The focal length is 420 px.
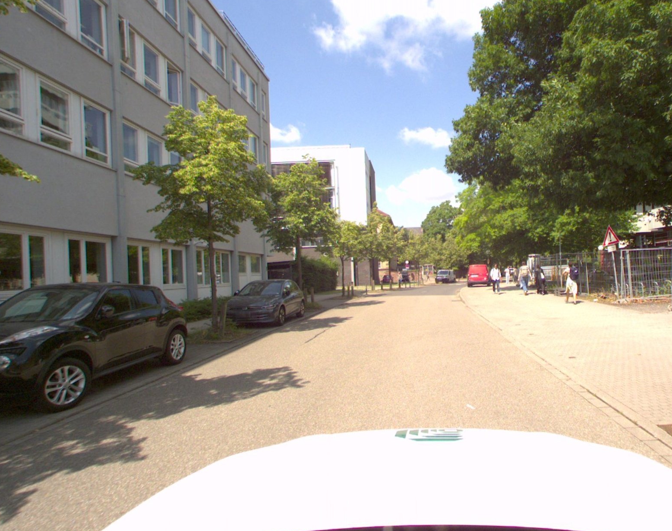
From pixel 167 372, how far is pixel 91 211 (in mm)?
9333

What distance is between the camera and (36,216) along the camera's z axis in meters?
13.3

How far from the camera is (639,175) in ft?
49.0

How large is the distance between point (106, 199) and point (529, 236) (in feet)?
111

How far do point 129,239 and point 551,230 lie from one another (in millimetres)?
38140

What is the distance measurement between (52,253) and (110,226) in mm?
2234

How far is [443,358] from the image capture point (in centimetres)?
704

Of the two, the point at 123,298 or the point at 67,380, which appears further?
the point at 123,298

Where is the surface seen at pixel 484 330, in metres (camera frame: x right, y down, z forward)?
(3.81, 1.63, 10.09)

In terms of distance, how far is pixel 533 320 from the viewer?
35.6ft

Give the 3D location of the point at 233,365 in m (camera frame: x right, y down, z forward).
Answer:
(-1.72, 1.78, 8.04)

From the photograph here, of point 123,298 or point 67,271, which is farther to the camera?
point 67,271

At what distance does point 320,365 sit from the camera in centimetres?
721

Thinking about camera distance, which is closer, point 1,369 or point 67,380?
point 1,369

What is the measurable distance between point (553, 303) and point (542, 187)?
20.0ft

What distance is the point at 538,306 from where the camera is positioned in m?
14.4

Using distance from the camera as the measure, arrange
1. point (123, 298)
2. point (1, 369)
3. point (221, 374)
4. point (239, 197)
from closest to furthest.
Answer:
point (1, 369), point (221, 374), point (123, 298), point (239, 197)

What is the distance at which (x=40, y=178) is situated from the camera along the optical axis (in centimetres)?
639

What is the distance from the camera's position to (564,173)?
1528 centimetres

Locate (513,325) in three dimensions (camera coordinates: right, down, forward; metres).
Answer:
(4.73, 1.58, 10.32)

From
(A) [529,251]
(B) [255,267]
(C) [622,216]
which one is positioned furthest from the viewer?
(C) [622,216]

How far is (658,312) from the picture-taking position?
10.6m

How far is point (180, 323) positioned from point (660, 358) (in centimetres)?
850
